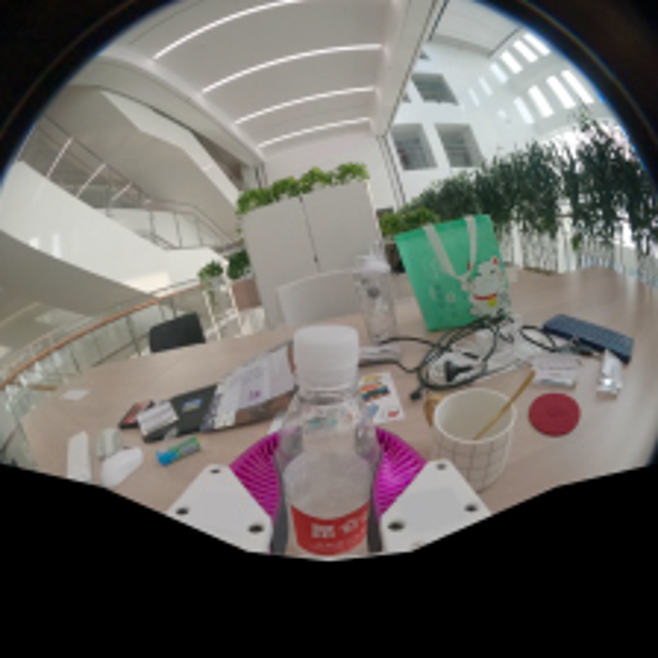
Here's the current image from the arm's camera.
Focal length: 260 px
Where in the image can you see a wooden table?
[177, 368]
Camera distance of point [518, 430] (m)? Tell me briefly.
Point [518, 430] sits about 0.23 meters away.
